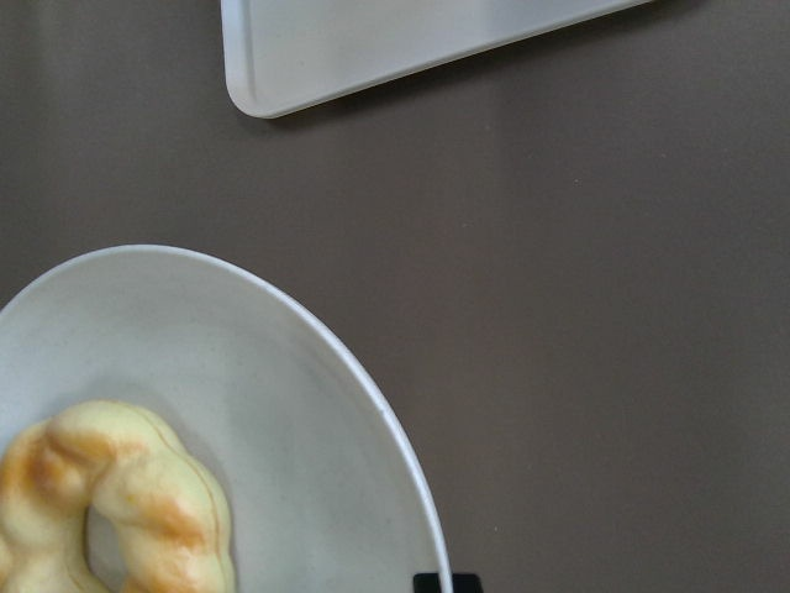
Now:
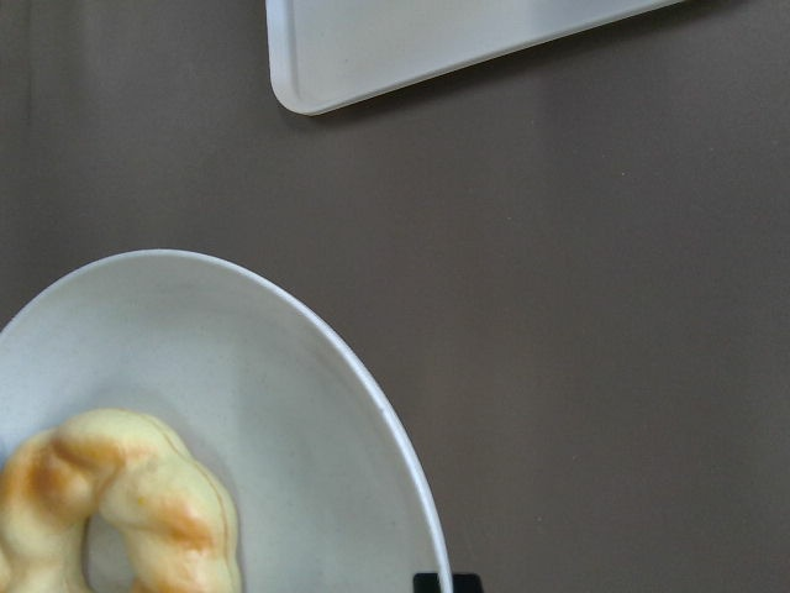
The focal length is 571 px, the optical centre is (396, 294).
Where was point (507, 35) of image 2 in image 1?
[462, 38]
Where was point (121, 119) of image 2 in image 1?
[77, 121]
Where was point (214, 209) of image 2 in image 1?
[171, 214]
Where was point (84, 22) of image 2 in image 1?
[39, 21]
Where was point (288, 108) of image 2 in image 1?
[244, 111]
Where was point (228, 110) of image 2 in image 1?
[185, 113]
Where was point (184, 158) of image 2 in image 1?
[141, 162]
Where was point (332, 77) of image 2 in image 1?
[289, 79]
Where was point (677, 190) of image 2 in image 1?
[629, 198]
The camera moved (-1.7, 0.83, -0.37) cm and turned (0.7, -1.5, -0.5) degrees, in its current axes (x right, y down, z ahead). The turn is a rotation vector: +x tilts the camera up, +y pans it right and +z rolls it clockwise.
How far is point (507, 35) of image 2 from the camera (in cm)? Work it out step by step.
Same point in image 1: (462, 38)
Lens distortion: small
Corrected for the turn = (462, 38) rotated by (-0.7, 1.5, 0.5) degrees = (479, 46)
Parallax in x = 479 - 507 = -28 px
Pixels from centre = 479 - 396 = 83 px
Depth = (focal length * move right - pixels from centre * move ahead) / parallax = (571 * (-1.7) - 83 * (-0.37)) / (-28) = (-970.7 - (-30.71)) / (-28) = -939.99 / (-28) = 33.6 cm
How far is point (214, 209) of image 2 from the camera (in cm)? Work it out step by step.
Same point in image 1: (171, 214)
Lens distortion: small
Corrected for the turn = (171, 214) rotated by (-0.7, 1.5, 0.5) degrees = (189, 220)
Parallax in x = 189 - 214 = -25 px
Pixels from centre = 189 - 396 = -207 px
Depth = (focal length * move right - pixels from centre * move ahead) / parallax = (571 * (-1.7) - (-207) * (-0.37)) / (-25) = (-970.7 - 76.59) / (-25) = -1047.29 / (-25) = 41.9 cm
